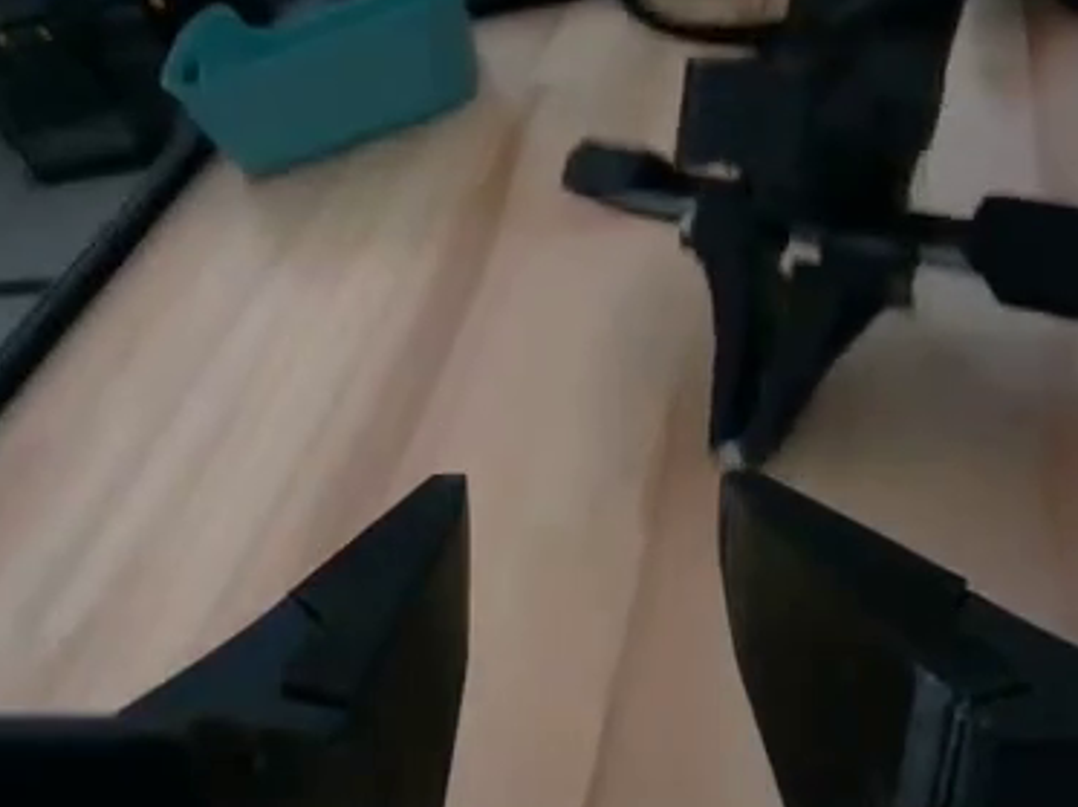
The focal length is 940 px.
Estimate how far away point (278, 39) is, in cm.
67.3
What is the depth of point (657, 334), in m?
0.399
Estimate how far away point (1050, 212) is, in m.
0.267
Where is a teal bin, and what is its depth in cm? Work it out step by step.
Pixel: (293, 88)
Opposite edges: (188, 115), (462, 6)
Apparent size = √((462 − 188)² + (115 − 6)²) = 295 px
Actual size ≈ 18.6 cm
Distance from the camera = focal length × actual size ÷ apparent size = 940 × 18.6 ÷ 295 = 59.3 cm
